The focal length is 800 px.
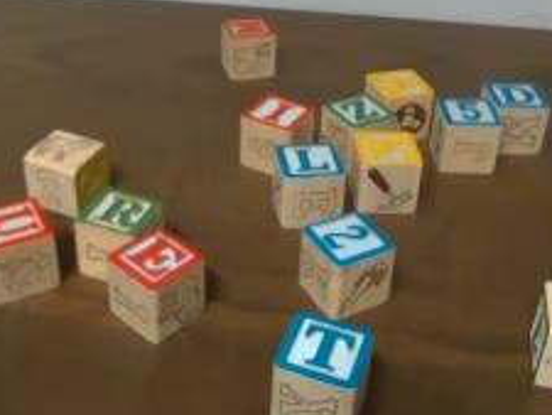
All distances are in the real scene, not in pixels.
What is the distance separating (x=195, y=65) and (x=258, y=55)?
0.049 meters

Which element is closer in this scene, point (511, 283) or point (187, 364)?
point (187, 364)

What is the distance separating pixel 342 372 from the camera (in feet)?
0.932

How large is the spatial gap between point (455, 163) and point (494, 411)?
0.160 meters

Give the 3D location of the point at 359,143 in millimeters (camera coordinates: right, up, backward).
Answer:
(41, 33, -402)

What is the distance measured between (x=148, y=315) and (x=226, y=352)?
36 millimetres

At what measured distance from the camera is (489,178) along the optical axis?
44.0 centimetres

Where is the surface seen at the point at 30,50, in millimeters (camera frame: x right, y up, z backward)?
(-173, 110, -541)

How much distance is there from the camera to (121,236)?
0.339m

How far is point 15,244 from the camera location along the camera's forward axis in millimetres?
329

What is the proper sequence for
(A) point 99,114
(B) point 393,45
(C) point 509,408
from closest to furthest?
(C) point 509,408 < (A) point 99,114 < (B) point 393,45

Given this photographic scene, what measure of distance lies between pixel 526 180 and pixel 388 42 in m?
0.178

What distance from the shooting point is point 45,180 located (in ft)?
1.248

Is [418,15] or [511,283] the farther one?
[418,15]

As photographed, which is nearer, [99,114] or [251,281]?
[251,281]

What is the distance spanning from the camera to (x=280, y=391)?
292mm

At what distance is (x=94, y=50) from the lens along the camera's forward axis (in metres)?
0.545

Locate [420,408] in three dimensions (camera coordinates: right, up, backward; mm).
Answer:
(54, -75, -314)

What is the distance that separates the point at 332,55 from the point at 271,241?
0.209 meters

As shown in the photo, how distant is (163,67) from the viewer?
529mm

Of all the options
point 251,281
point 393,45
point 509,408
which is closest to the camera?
point 509,408

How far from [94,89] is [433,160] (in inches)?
8.45

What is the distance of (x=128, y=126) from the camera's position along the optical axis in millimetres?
465
